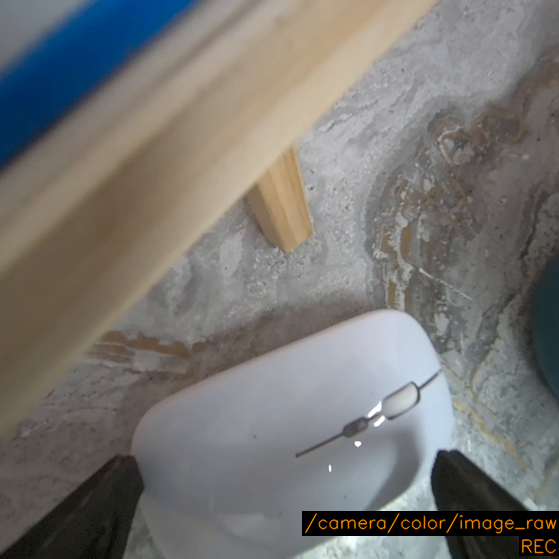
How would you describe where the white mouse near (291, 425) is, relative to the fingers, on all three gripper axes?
right by 0.002 m, up by 0.013 m, forward by 0.002 m
